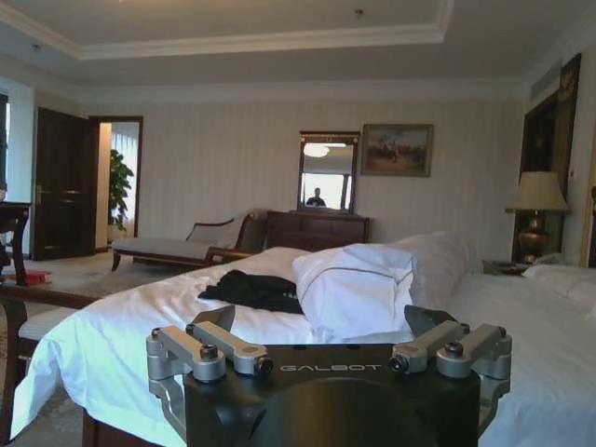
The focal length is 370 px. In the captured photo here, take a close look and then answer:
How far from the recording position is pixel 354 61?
12.280 feet

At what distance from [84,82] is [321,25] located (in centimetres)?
354.6

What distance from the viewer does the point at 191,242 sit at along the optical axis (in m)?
4.616

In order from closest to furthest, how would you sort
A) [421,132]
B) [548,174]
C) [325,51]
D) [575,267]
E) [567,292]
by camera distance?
1. [567,292]
2. [575,267]
3. [548,174]
4. [325,51]
5. [421,132]

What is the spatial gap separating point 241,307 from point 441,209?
11.796ft

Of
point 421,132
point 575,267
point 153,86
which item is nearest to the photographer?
point 575,267

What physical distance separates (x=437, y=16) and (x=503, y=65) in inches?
41.89

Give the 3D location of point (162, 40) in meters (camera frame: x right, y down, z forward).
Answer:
(-1.422, -1.939, 3.801)

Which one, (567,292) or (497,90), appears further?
(497,90)

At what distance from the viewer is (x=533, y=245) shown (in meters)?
2.763

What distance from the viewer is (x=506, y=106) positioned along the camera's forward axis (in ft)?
12.967

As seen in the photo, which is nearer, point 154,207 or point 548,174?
point 548,174

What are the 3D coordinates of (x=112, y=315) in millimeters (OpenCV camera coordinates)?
(-493, 233, 963)

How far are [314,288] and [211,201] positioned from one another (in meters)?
4.175

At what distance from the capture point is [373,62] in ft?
12.279

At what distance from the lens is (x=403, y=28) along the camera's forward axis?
3.251 meters

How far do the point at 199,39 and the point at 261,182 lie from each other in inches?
68.06

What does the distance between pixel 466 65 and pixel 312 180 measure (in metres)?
2.015

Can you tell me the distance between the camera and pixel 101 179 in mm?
5486

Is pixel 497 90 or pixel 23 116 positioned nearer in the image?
pixel 497 90

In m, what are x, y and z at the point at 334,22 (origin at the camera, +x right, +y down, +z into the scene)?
(0.316, -1.815, 3.253)

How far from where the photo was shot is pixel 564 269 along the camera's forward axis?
77.94 inches

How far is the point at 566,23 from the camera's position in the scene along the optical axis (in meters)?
2.848
